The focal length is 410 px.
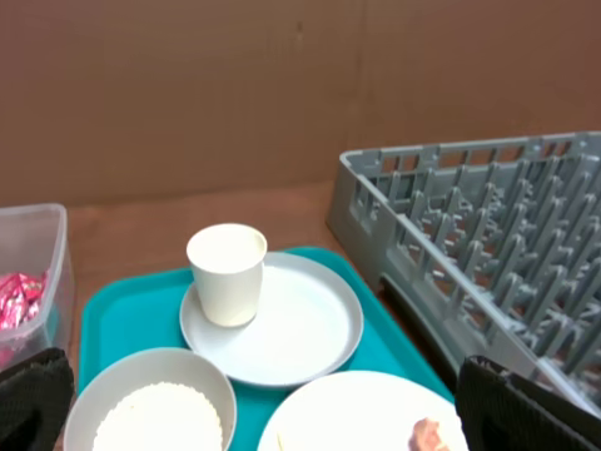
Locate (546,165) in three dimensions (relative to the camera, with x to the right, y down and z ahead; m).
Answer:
(0.402, -0.098, 0.700)

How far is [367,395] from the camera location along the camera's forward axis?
14.01 inches

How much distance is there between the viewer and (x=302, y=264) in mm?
491

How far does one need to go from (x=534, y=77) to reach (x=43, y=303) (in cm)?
82.3

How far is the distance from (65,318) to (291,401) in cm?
22.7

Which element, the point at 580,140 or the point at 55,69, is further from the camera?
the point at 580,140

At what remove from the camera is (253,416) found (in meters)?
0.34

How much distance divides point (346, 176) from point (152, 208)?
0.30 meters

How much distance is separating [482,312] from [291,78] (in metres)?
0.42

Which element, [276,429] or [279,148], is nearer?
[276,429]

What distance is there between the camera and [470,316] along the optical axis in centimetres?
35.7

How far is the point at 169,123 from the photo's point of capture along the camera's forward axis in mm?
583

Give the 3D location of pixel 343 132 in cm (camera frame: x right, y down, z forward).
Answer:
(7.0, -15.5, 68.4)

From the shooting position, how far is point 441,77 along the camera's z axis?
2.255 feet

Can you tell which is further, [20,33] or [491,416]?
[20,33]

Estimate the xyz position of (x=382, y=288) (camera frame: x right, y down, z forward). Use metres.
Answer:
(0.094, 0.073, 0.483)

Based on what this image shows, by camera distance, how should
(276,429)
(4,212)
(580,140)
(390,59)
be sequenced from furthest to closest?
(580,140), (390,59), (4,212), (276,429)

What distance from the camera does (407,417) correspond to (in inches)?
13.63

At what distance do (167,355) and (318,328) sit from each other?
0.16 meters

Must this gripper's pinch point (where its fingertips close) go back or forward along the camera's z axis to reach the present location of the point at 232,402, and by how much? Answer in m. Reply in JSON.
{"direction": "forward", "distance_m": 0.204}

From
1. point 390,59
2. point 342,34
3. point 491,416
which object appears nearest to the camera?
point 491,416

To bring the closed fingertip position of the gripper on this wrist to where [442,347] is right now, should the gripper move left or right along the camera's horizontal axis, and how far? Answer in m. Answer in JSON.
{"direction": "right", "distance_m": 0.138}

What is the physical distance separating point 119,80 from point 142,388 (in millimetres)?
405

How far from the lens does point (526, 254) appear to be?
54.9cm

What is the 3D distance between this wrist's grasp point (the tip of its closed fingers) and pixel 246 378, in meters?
0.29

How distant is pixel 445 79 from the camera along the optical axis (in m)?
0.69

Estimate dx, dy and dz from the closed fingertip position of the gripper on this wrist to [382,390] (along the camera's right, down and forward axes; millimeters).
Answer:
(79, 108, 263)
